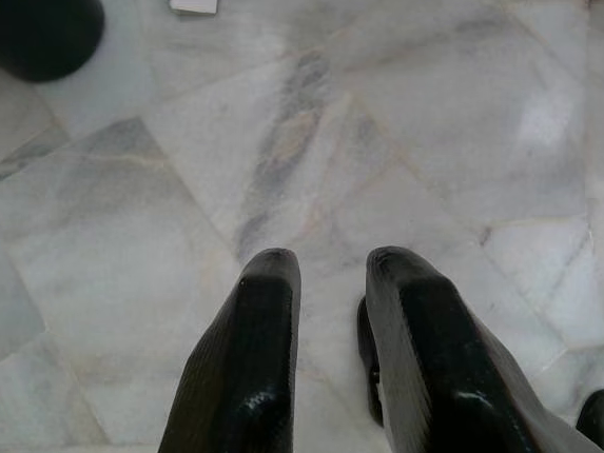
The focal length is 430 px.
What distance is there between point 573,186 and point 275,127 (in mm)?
491

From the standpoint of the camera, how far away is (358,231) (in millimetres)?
697

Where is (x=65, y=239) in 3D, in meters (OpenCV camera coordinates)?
(-0.415, 0.023, 0.760)

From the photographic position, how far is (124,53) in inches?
32.93

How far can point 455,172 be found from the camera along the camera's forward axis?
2.301ft

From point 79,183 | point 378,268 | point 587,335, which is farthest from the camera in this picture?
point 79,183

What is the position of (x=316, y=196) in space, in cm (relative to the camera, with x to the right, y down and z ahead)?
(2.5, -4.9, 71.5)

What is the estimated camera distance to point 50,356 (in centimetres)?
71.9

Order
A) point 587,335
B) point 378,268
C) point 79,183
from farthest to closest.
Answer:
1. point 79,183
2. point 587,335
3. point 378,268

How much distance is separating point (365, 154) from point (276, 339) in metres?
0.680

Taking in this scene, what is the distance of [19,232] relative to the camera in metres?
0.779

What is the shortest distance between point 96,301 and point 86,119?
347 mm

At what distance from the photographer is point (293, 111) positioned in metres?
0.752

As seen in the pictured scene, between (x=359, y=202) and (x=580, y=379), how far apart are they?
41.4cm

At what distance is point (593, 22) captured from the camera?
0.737 metres

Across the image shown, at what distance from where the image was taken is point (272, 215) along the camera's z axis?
71.8cm

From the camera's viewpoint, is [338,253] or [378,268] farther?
[338,253]

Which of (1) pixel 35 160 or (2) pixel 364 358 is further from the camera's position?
(1) pixel 35 160

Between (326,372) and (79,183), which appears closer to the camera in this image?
(326,372)

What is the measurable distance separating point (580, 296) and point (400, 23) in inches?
21.19

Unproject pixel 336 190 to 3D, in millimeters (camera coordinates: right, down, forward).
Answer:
(57, -59, 714)

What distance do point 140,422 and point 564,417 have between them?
63.7cm

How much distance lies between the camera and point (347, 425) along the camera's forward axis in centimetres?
63.4
